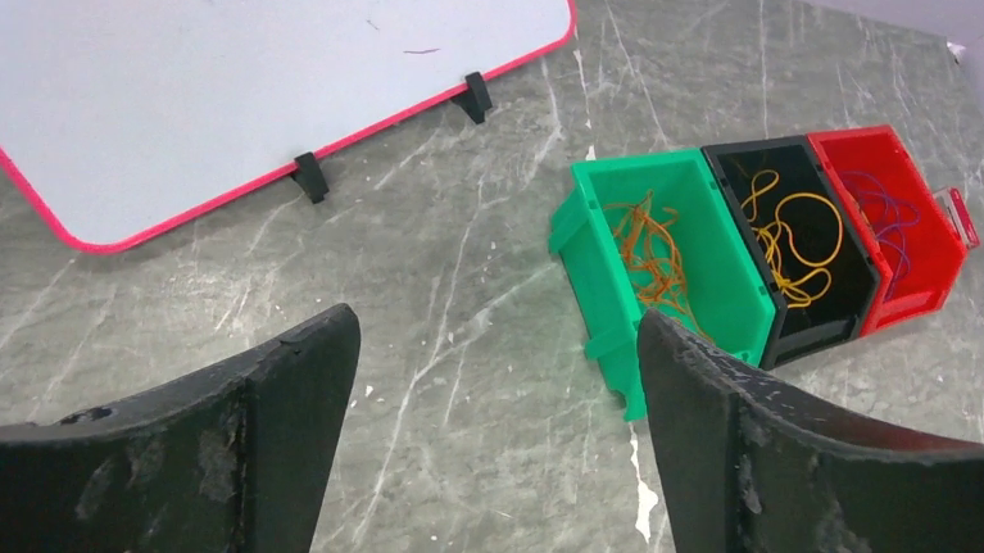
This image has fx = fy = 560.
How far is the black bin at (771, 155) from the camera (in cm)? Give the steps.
Actual span ≈ 17.9 cm
Opposite edges: (770, 140), (827, 346)
Apparent span = √((827 - 770)² + (346 - 140)²) = 214 px
Depth = focal length × actual span / apparent span = 560 × 17.9 / 214 = 46.8 cm
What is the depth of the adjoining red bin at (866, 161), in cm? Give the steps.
Actual span ≈ 18.3 cm
Opposite edges: (869, 127), (920, 315)
Apparent span = √((920 - 869)² + (315 - 127)²) = 195 px
Depth = focal length × actual span / apparent span = 560 × 18.3 / 195 = 52.6 cm
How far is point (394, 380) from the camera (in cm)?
37.7
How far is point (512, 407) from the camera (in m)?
0.40
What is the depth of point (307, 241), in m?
0.40
